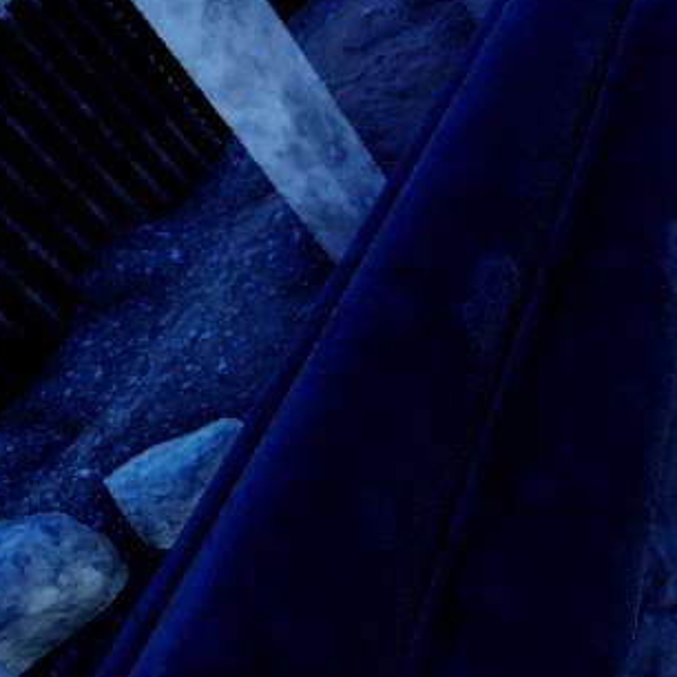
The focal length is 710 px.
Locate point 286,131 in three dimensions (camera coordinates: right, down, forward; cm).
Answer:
(-42, -167, 608)

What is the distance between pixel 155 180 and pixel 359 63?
3.37 meters

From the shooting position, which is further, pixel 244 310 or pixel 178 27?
pixel 244 310

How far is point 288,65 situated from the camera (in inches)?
239

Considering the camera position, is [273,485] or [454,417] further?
[454,417]

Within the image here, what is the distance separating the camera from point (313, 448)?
2.04 m

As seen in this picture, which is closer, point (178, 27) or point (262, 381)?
point (178, 27)

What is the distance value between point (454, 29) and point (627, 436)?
9157 mm

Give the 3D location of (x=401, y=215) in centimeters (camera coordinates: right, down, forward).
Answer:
(25, -46, 282)

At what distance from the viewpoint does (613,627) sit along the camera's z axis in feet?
6.73

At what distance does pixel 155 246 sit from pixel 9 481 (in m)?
3.60

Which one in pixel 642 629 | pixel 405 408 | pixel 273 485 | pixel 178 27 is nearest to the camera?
pixel 273 485

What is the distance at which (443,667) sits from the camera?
1982 millimetres

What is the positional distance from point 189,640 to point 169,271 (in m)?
7.70

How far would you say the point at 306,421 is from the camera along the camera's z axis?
213 centimetres

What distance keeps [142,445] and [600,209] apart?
4.42 meters

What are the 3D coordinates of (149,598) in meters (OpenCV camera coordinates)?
(-0.87, 1.21, 3.17)

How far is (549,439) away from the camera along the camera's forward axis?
95.6 inches

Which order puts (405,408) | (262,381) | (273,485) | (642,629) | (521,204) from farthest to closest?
(262,381) > (642,629) > (521,204) > (405,408) > (273,485)

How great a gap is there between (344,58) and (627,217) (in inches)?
344

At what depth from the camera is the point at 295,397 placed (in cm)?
228

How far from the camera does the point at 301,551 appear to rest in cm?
182

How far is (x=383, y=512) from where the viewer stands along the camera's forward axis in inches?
76.2
